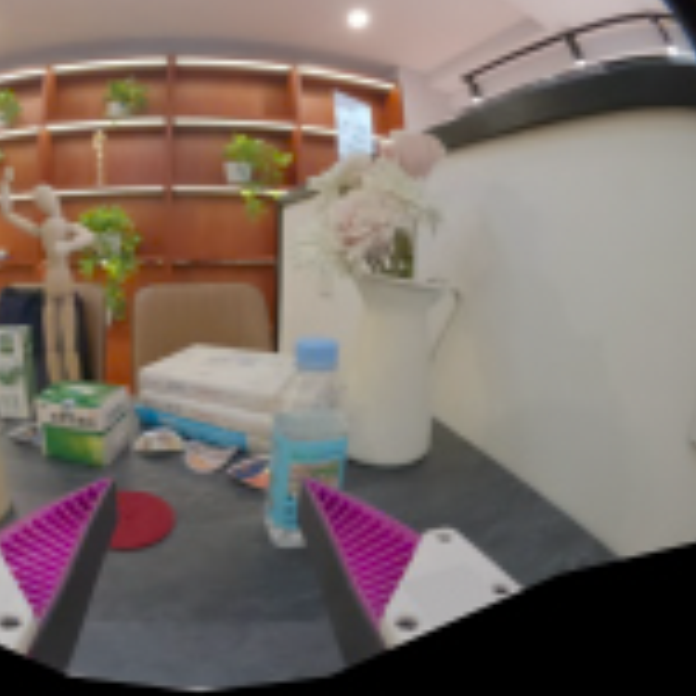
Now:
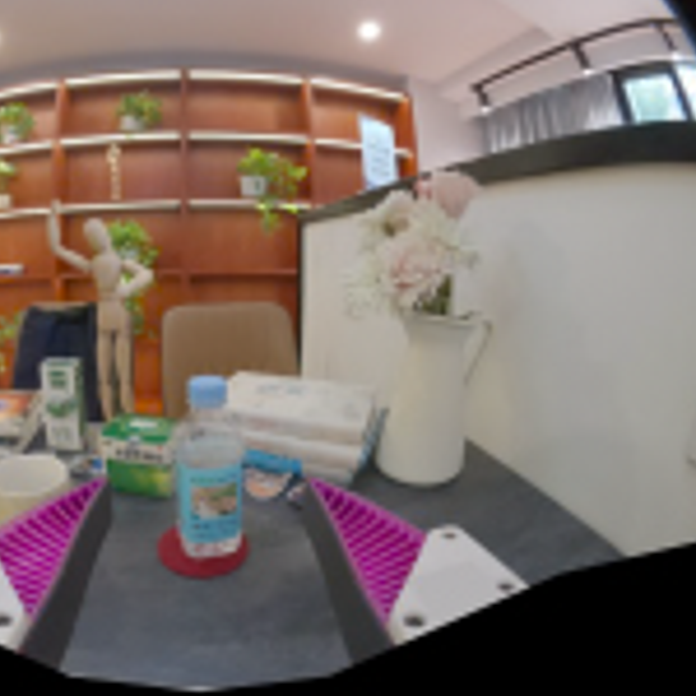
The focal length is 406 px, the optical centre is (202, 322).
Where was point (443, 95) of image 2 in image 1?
[433, 85]
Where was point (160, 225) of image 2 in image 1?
[143, 210]
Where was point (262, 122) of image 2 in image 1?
[248, 109]
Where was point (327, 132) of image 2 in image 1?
[313, 119]
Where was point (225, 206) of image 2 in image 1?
[208, 192]
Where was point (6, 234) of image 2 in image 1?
out of view
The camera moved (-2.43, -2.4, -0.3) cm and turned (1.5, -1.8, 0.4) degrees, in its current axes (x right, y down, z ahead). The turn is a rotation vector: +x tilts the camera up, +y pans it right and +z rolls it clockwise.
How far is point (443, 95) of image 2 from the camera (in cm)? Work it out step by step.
In image 1: (433, 85)
Lens distortion: too large to triangulate
Depth ≈ 218.5 cm
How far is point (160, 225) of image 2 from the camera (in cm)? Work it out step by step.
In image 1: (143, 210)
Lens distortion: small
Without the rotation = (143, 210) rotated by (-1.5, 1.8, -0.4) degrees = (156, 222)
Parallax in x = 156 - 160 = -4 px, too small to triangulate
Depth ≈ 252.7 cm
